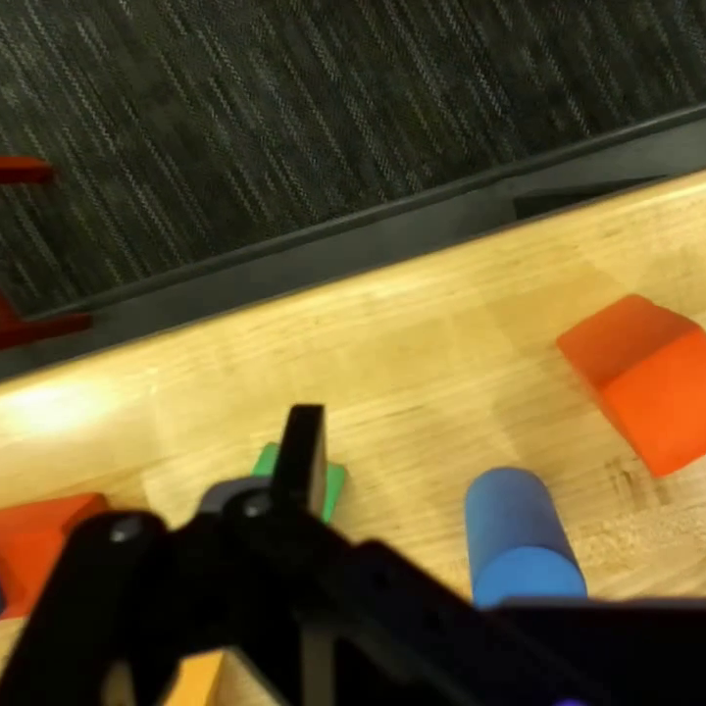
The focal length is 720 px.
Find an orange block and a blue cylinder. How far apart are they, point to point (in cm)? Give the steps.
Orange block: at (641, 354), depth: about 22.4 cm
Blue cylinder: at (524, 567), depth: about 23.2 cm
Gap across the image: about 7.7 cm
Depth gap = 23.2 - 22.4 = 0.8 cm
Distance = sqrt(gap across the image^2 + depth gap^2) = sqrt(7.7^2 + 0.8^2) = 7.7 cm
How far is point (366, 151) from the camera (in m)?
1.186
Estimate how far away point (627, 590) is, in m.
0.316
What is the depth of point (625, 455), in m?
0.304
